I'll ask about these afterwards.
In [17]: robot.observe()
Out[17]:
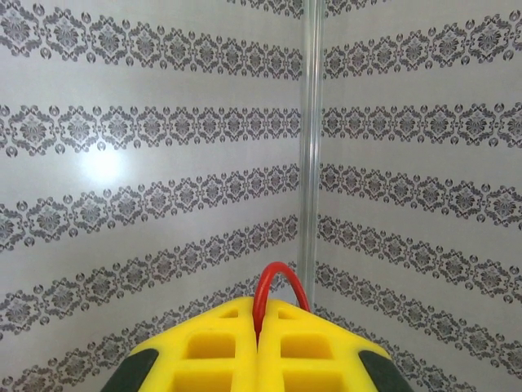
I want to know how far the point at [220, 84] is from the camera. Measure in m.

0.640m

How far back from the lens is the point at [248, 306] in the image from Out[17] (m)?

0.086m

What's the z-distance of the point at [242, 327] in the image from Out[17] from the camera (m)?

0.074m

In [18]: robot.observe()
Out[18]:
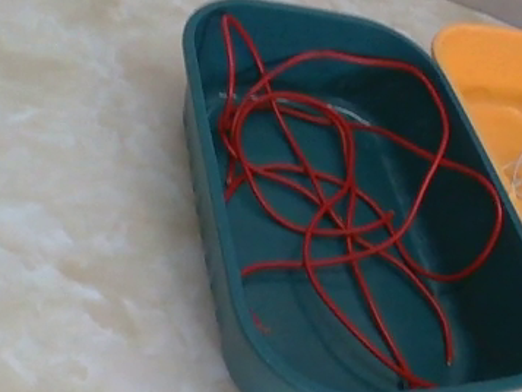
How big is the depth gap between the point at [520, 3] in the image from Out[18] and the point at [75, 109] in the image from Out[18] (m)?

0.227m

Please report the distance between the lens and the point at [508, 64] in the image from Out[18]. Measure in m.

0.440m

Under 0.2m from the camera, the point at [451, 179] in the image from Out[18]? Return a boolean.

false

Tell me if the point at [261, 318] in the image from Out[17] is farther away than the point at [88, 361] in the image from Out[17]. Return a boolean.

false

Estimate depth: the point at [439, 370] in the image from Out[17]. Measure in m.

0.667m

